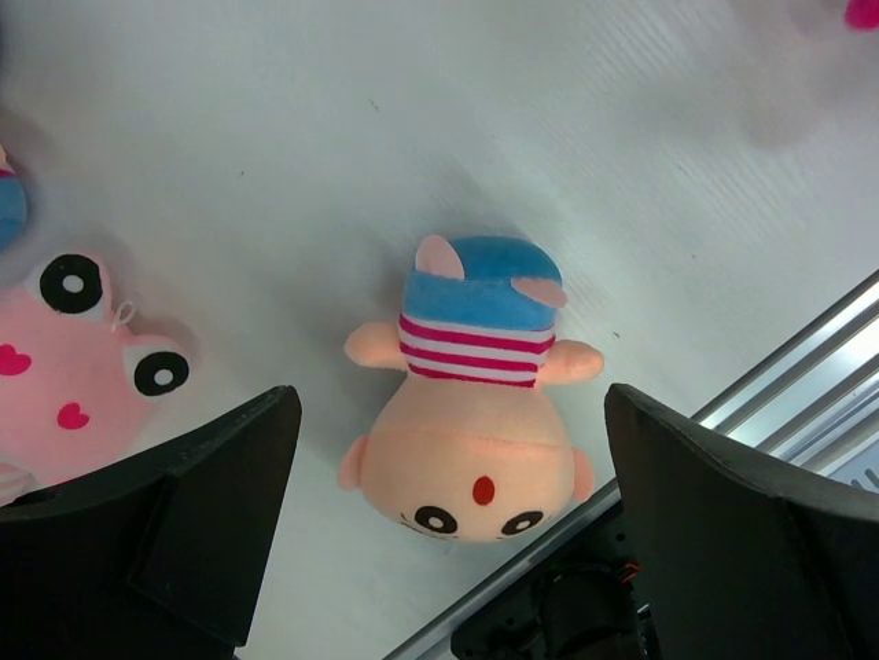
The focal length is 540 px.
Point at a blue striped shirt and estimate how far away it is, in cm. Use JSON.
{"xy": [474, 351], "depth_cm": 26.3}
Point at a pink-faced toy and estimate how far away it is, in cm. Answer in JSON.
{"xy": [67, 365], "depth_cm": 27.1}
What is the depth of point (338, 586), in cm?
38.1
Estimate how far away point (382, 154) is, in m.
0.304
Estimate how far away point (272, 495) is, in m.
0.128
